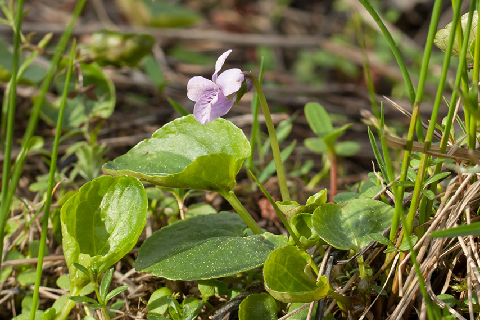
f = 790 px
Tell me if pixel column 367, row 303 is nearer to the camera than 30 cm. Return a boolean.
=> True
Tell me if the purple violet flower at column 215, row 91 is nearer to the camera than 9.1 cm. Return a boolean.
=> False
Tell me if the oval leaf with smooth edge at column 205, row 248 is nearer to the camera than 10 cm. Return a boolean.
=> False
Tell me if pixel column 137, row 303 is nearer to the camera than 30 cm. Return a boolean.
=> True
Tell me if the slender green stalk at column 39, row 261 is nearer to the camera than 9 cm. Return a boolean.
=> False
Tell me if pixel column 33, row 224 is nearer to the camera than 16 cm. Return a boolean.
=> False
